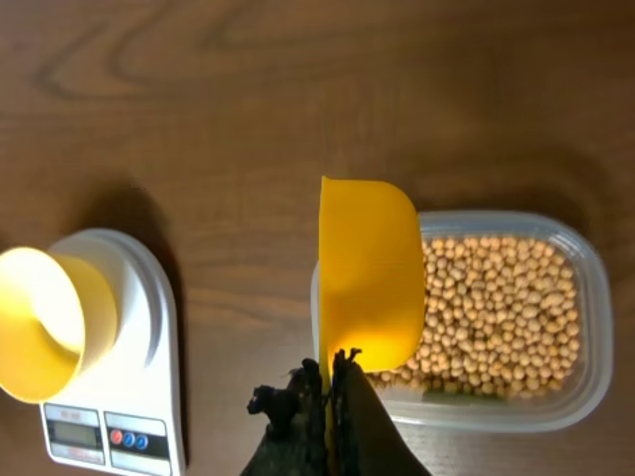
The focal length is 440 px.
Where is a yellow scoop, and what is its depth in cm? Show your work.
Pixel: (370, 264)
Opposite edges: (320, 275), (422, 275)
Apparent span = 422 − 320 = 102 px
Actual span ≈ 2.6 cm
Depth = focal length × actual span / apparent span = 440 × 2.6 / 102 = 11.2 cm
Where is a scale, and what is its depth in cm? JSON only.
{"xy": [112, 417], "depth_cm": 38.8}
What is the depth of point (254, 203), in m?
0.36
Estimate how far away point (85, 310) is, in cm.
31.6
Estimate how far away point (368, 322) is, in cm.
10.4
